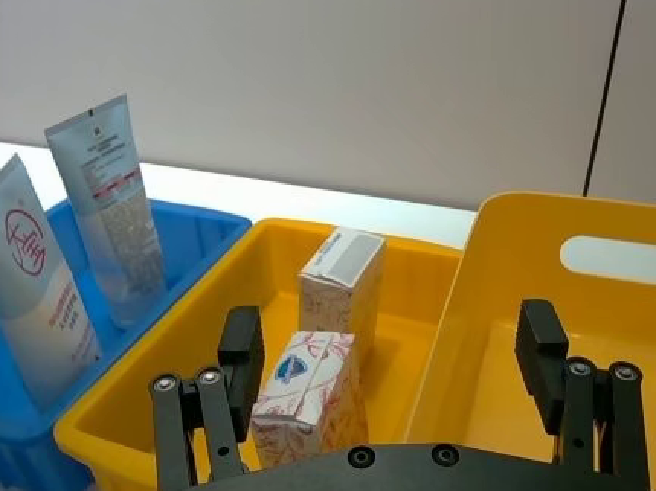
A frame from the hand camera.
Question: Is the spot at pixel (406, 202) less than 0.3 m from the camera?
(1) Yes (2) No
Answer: 2

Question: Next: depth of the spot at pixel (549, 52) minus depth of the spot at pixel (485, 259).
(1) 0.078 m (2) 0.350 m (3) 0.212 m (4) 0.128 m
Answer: 1

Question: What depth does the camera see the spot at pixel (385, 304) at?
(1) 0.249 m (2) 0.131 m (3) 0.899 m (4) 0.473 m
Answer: 4

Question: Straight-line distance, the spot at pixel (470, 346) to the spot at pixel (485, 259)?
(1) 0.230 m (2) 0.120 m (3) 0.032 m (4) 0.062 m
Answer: 4

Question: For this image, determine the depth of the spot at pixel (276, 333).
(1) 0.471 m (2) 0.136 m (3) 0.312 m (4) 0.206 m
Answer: 1

